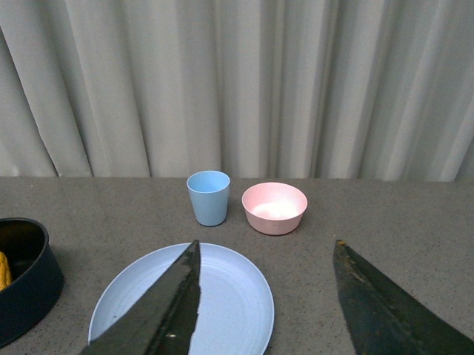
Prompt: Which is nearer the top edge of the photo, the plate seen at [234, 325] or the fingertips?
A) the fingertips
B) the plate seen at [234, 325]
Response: A)

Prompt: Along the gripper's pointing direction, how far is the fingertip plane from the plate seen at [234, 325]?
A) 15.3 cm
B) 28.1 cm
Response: A)

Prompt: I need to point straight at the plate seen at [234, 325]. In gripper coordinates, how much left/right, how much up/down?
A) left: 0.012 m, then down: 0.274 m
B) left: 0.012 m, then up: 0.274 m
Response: A)

